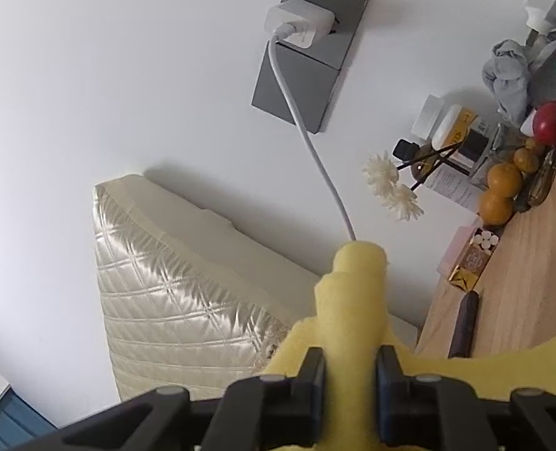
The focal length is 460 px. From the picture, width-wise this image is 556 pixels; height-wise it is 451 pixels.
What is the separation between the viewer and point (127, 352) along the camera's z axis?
2.644 ft

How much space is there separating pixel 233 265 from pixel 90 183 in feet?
1.12

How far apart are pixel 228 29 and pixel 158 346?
473 mm

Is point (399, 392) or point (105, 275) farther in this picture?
point (105, 275)

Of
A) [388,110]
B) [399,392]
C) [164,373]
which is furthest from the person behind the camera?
[164,373]

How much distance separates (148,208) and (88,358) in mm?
845

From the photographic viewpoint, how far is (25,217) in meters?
0.96

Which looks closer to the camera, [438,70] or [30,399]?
[438,70]

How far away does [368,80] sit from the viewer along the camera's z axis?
44.9 cm

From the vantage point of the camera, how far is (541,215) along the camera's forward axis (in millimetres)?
269

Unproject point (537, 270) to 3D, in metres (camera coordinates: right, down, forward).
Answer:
(0.144, 0.025, 0.232)

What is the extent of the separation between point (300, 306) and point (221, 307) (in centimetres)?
10.0

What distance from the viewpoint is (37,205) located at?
0.91 m

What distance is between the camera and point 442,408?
3.03 inches

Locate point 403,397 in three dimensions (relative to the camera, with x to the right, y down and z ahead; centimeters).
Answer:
(2.6, 3.7, 9.2)

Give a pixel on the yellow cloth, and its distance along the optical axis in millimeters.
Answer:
[353, 296], 145 millimeters

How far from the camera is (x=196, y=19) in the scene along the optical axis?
496mm

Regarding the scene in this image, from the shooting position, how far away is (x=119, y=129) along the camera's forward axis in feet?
2.17
